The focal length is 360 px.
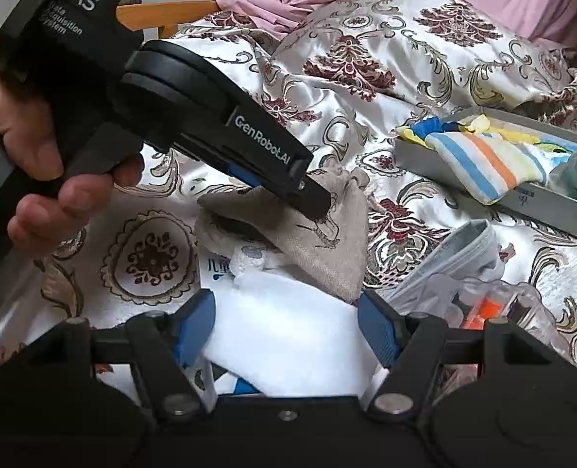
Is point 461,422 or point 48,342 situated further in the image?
point 48,342

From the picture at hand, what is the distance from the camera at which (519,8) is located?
0.676 metres

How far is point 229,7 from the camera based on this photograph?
787mm

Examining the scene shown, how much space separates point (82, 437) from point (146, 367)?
0.082 ft

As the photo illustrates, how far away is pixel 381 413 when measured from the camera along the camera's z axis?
0.180 ft

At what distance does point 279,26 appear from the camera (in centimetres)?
76.4

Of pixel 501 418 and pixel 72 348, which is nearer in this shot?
pixel 501 418

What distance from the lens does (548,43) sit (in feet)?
2.252

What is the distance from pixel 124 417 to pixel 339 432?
36mm

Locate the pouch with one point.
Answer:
(321, 231)

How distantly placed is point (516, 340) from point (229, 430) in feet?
0.240

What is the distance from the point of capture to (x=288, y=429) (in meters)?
0.053

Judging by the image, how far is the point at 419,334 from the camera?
0.085m

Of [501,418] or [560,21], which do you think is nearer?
[501,418]

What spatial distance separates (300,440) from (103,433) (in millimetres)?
32

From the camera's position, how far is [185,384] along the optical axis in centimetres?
6.4

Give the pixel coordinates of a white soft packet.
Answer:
(292, 342)

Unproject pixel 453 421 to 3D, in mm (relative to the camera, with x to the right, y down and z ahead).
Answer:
(27, 32, 49)

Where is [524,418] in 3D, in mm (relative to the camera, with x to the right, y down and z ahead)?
(41, 33, 46)
